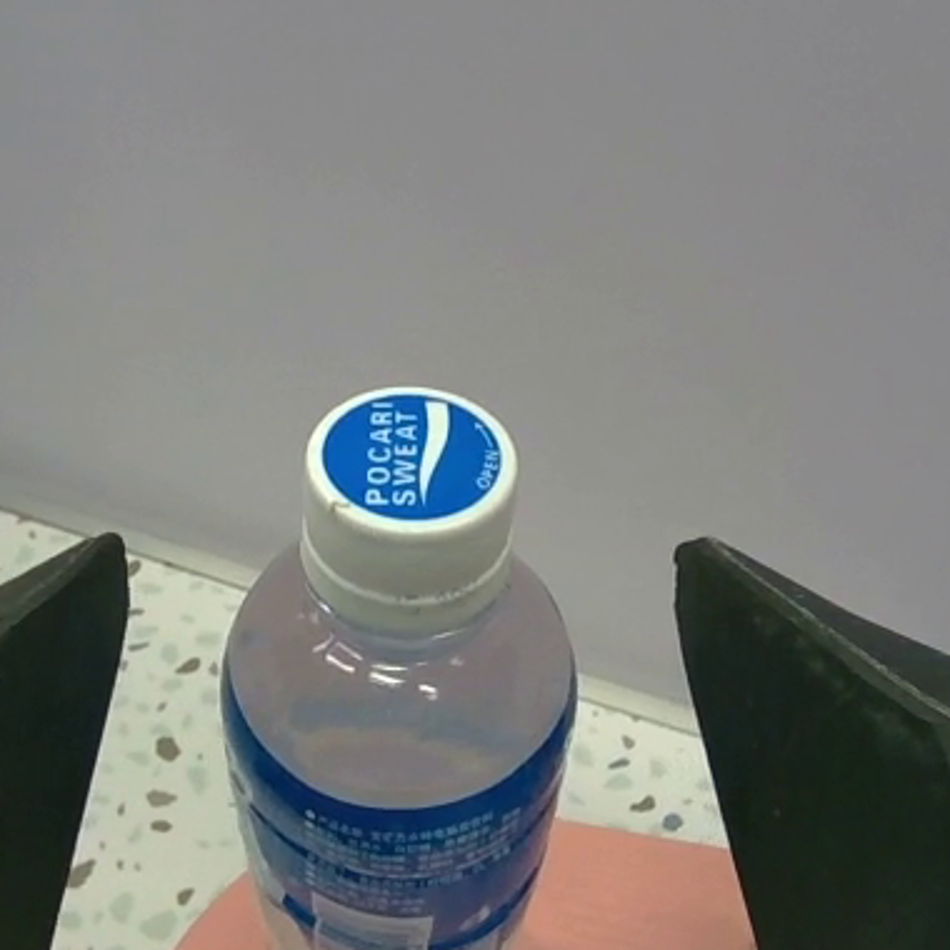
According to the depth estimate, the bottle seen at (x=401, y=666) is 146 mm from the camera.
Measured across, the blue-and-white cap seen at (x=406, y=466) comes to 27 mm.
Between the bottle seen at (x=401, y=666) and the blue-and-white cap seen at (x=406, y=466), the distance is 32 mm.
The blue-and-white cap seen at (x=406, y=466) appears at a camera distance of 133 mm.
